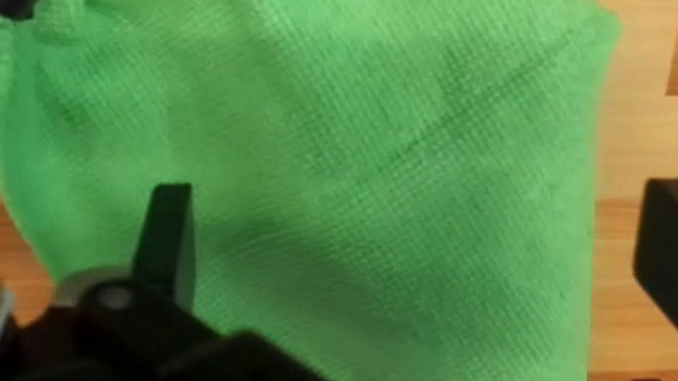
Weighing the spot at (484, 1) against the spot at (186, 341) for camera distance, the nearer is the spot at (186, 341).
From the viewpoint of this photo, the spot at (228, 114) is 197 mm away.
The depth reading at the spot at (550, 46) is 196 mm.
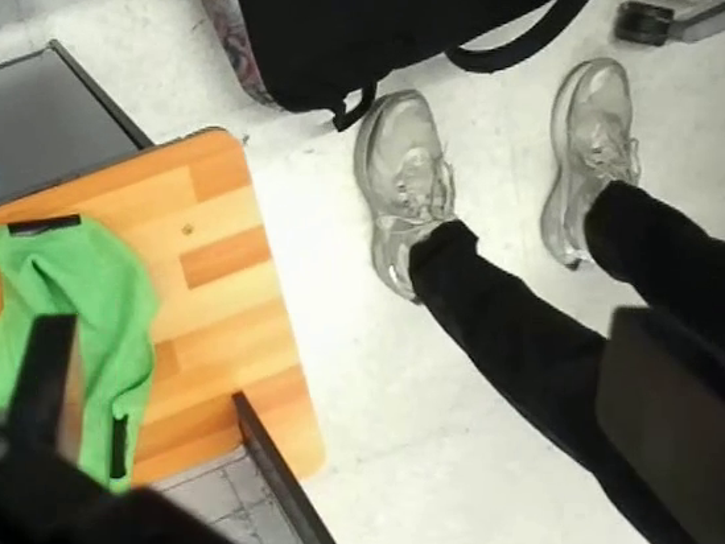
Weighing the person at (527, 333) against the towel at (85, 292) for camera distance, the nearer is the towel.
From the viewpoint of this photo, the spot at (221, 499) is 711 mm away.
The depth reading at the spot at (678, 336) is 155 mm.
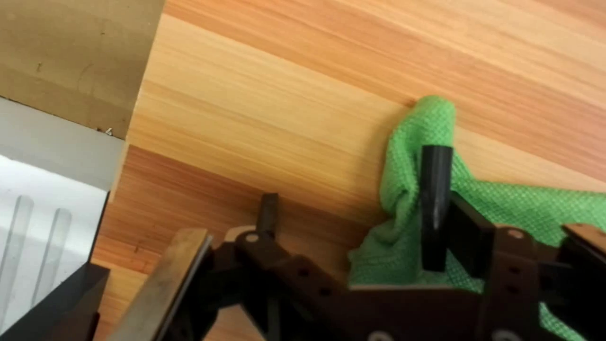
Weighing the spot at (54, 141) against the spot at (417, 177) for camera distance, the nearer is the spot at (417, 177).
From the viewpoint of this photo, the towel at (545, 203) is 161 mm away.
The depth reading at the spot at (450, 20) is 155 mm.
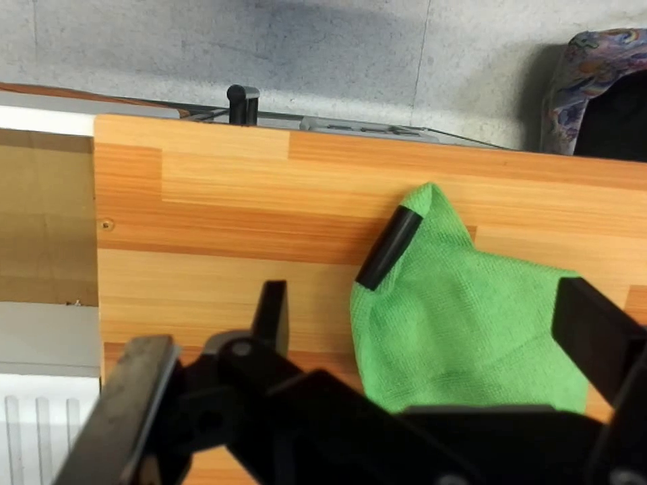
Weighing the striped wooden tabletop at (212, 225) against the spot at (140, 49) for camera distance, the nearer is the striped wooden tabletop at (212, 225).
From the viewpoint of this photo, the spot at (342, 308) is 310 mm away.
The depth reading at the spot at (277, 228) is 293 mm.
